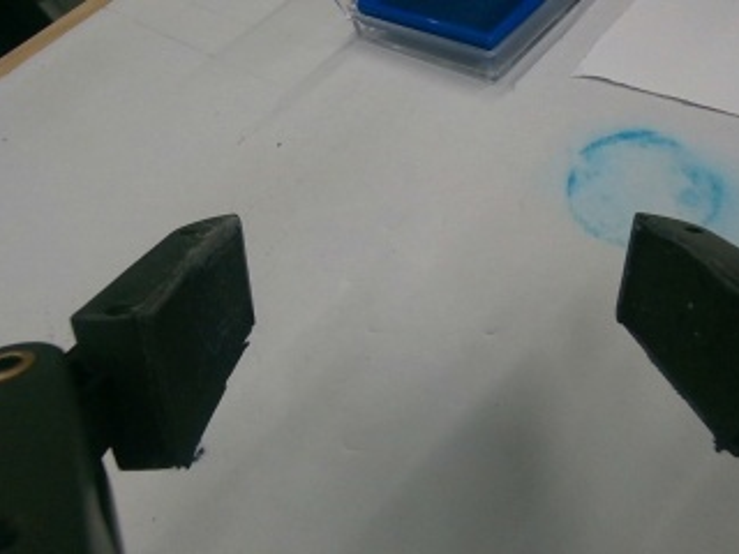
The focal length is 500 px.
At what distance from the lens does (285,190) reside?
20.4cm

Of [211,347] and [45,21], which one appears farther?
[45,21]

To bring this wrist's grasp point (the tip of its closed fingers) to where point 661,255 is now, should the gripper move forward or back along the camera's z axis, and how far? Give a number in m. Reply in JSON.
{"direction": "back", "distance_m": 0.021}

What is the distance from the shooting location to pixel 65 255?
226 mm

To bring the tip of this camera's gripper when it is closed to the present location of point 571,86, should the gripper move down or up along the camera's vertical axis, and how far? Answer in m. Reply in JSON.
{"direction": "up", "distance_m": 0.069}

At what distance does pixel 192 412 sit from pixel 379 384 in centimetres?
7.4

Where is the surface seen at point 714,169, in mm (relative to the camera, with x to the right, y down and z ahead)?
(108, -34, 147)

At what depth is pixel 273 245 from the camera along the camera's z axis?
0.190 m

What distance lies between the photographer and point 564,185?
0.163 meters

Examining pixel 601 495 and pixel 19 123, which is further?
pixel 19 123

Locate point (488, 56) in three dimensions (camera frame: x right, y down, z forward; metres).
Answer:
(0.047, -0.086, 0.193)

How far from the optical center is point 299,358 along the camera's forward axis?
15.9 cm

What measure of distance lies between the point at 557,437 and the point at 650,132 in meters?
0.110

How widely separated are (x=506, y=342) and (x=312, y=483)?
66mm

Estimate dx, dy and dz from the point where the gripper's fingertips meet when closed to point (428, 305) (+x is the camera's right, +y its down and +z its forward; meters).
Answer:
(0.005, 0.013, 0.048)

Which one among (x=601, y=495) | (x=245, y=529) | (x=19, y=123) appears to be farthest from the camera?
(x=19, y=123)

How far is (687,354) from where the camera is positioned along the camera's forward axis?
0.080m

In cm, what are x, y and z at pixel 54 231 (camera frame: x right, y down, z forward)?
(-14.2, -2.0, 23.8)

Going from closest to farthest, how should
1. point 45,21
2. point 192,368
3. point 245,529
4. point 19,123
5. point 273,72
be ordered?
point 192,368, point 245,529, point 273,72, point 19,123, point 45,21

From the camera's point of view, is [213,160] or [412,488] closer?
[412,488]

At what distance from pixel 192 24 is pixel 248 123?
126mm

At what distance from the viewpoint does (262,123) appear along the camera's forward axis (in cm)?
23.6

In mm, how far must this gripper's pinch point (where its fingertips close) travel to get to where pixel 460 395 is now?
49

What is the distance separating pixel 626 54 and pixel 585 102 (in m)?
0.030

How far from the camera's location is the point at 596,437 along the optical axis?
0.119 m

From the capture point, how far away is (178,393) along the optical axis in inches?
2.95
